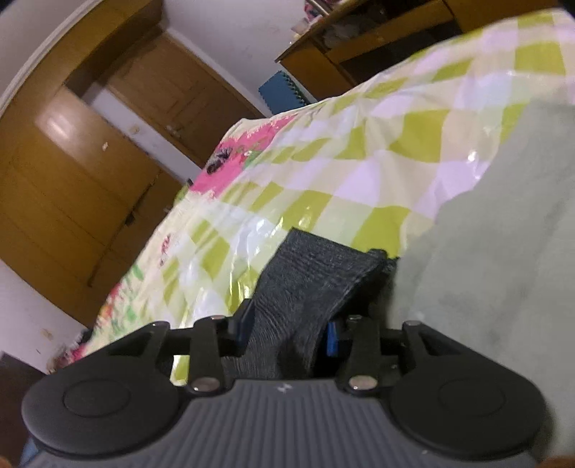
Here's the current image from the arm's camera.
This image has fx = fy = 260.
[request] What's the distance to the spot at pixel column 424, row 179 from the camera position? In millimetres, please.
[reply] 159 mm
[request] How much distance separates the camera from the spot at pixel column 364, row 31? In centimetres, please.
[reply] 73.8 cm
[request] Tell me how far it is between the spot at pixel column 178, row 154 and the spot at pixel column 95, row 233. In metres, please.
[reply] 1.128 m
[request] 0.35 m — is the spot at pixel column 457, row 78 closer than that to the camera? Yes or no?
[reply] yes
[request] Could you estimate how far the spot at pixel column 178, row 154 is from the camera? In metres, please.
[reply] 2.422 m
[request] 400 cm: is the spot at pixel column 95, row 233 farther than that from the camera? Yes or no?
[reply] no
